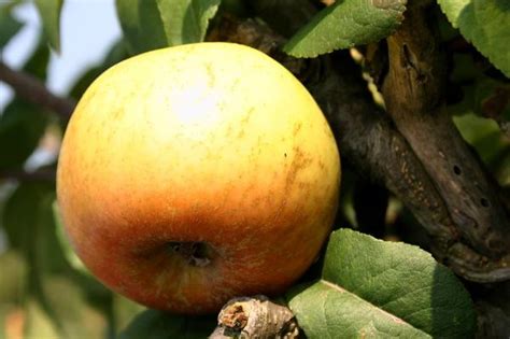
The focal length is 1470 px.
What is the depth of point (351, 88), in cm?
45.0
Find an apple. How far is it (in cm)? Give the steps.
Position in the image: (197, 177)
Endpoints: (57, 194), (339, 159)
Span in pixels = sqrt((339 - 57)^2 + (194 - 159)^2) = 284 px
Physical span ≈ 7.8 cm
Depth = focal length * physical span / span in pixels = 1470 * 7.8 / 284 = 40.4 cm
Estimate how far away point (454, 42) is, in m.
0.441
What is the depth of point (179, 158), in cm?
39.3
